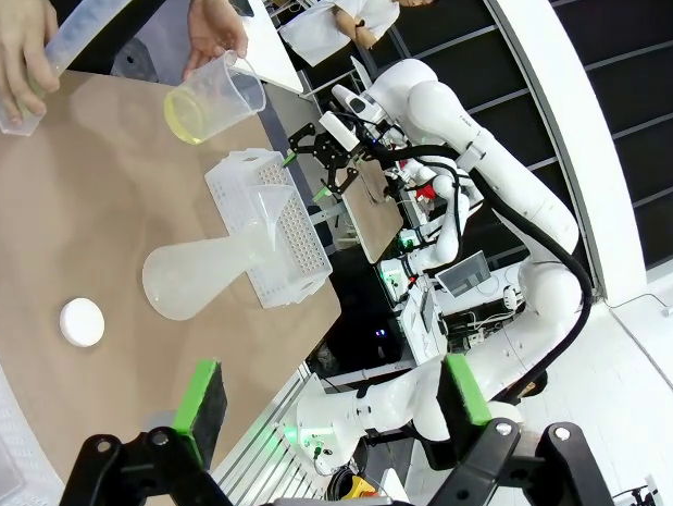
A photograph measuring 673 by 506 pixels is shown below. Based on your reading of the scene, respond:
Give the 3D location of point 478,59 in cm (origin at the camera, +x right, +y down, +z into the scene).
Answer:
(164.1, -223.2, 396.6)

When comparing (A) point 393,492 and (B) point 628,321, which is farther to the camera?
(B) point 628,321

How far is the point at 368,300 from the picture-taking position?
1.985 meters

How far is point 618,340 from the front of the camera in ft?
11.038

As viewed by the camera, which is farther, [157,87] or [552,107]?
[552,107]

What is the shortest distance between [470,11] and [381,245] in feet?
11.641

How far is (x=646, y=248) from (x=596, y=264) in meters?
0.727

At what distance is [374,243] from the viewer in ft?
6.457

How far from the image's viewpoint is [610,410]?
2.515m

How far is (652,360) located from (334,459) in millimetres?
3505

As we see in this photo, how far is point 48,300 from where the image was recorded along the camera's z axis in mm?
332

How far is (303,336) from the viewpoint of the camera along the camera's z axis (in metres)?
0.797

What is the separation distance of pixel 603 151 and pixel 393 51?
2724mm

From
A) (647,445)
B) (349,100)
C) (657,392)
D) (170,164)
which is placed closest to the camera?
(170,164)

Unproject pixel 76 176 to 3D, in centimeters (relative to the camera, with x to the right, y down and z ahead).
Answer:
(-32.5, -9.7, 41.3)

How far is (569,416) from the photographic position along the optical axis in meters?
2.768

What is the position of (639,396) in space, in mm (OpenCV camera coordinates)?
(2543, 1188, 2437)

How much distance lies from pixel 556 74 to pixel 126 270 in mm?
4530

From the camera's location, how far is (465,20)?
12.708 feet

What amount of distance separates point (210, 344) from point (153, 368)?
11.6 cm

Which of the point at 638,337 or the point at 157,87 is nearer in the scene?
the point at 157,87

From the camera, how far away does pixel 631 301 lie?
3.858m

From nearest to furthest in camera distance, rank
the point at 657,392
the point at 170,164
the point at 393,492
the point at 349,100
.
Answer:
the point at 170,164 < the point at 349,100 < the point at 393,492 < the point at 657,392
